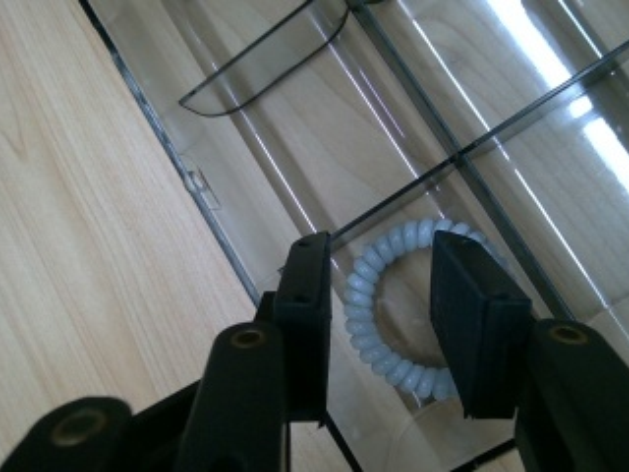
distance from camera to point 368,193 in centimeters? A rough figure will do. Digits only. 14
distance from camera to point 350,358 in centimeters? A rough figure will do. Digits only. 14
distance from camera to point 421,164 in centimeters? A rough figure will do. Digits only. 14
